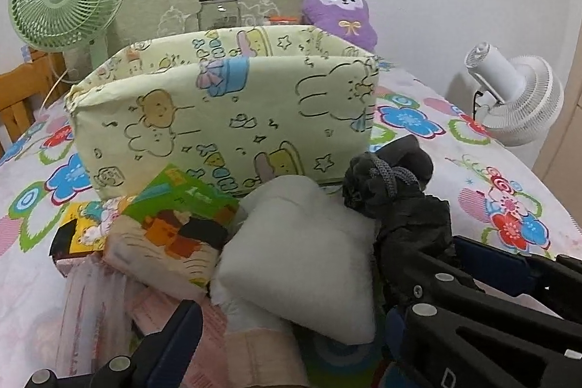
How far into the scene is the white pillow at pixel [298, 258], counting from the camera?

roughly 127 millimetres

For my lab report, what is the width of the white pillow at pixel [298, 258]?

roughly 66 millimetres

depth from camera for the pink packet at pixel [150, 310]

roughly 136 millimetres

